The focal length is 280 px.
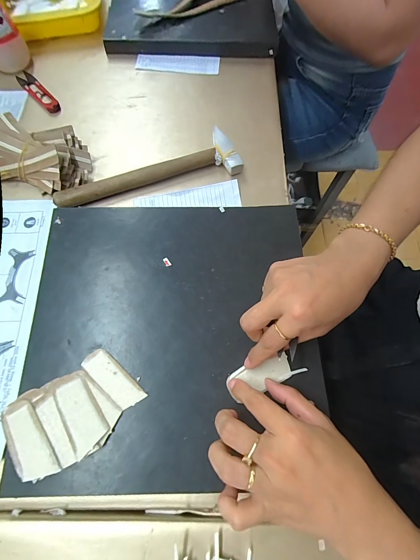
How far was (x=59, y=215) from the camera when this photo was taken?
0.345 meters

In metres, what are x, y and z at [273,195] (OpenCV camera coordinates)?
(0.091, -0.121, 0.400)

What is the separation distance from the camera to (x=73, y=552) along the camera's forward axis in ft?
0.808

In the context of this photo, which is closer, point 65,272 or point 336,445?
point 336,445

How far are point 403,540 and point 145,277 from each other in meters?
0.302

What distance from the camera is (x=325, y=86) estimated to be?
0.554m

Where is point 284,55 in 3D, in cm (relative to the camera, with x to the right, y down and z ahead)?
(15.3, -46.2, 57.4)

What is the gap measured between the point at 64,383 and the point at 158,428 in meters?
0.100

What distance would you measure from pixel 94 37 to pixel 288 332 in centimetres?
61.3

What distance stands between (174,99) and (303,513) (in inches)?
21.07

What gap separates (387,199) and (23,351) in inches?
16.16

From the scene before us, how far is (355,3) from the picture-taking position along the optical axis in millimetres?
373

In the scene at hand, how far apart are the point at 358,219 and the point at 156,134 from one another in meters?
0.319

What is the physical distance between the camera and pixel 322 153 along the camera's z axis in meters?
0.651

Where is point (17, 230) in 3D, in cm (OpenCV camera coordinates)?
(-24.9, -6.4, 36.1)

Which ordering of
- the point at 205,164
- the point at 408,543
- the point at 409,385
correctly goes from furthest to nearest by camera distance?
the point at 205,164 → the point at 409,385 → the point at 408,543

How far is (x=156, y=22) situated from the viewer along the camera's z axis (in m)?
0.473

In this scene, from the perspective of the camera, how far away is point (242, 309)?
30.9 cm

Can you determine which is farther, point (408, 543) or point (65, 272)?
point (65, 272)

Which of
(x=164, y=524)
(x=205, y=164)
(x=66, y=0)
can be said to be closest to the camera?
(x=164, y=524)

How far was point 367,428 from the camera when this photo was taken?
1.069 feet

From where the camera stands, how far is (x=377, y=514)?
0.636 feet

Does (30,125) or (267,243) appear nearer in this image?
(267,243)
